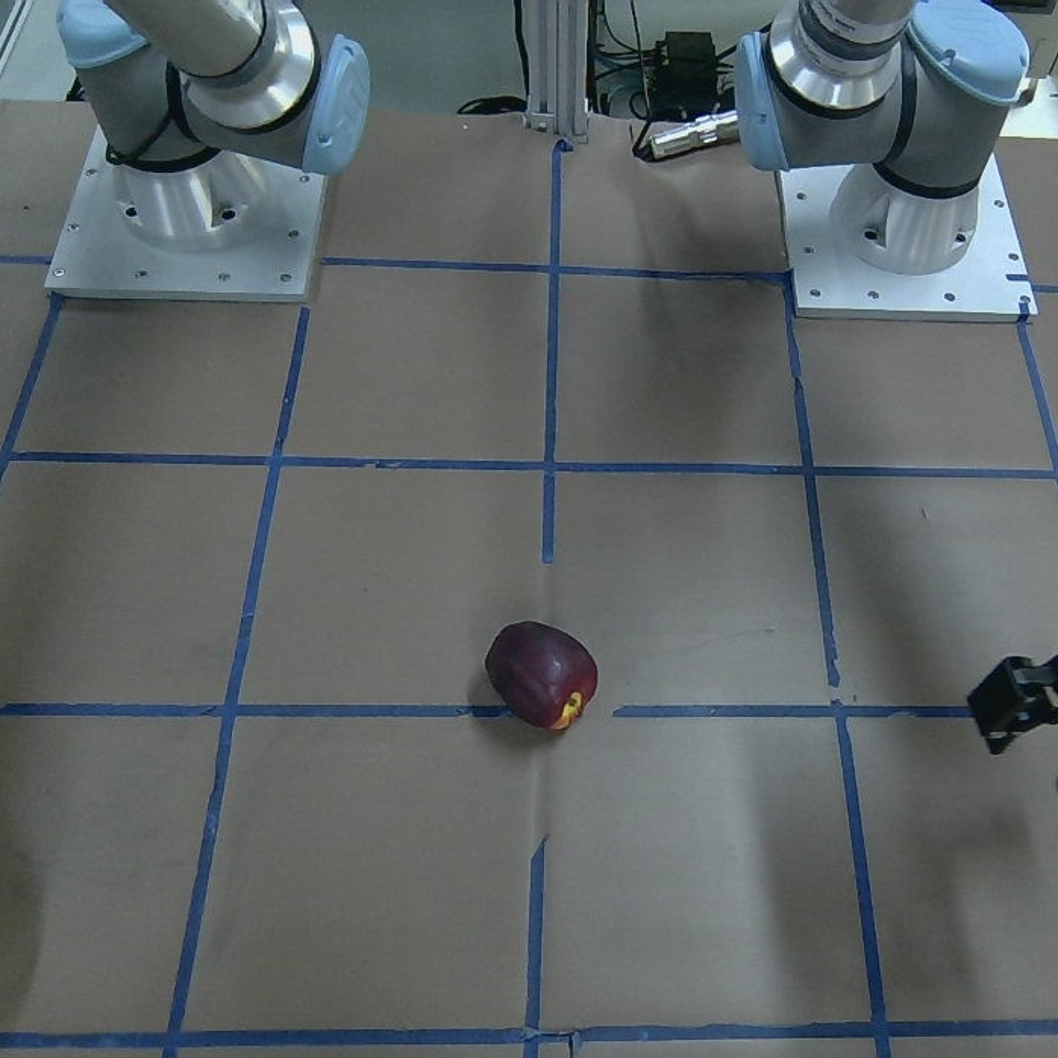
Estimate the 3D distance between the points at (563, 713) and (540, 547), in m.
0.18
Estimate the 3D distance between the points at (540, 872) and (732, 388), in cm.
49.3
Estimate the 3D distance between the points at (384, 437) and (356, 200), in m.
0.32
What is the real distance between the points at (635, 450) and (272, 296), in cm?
40.0
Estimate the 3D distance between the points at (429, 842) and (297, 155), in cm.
59.5
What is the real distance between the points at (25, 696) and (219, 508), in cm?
21.5
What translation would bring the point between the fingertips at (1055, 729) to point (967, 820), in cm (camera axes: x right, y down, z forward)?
-2.2, 9.0, 11.6
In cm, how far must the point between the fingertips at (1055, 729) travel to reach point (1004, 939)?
18.1
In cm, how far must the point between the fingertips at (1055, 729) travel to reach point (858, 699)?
18.7
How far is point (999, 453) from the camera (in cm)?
100.0
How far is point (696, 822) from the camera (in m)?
0.81
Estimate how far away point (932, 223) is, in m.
1.06
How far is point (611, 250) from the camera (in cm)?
110.9
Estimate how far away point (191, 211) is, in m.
1.03
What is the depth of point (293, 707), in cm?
84.3
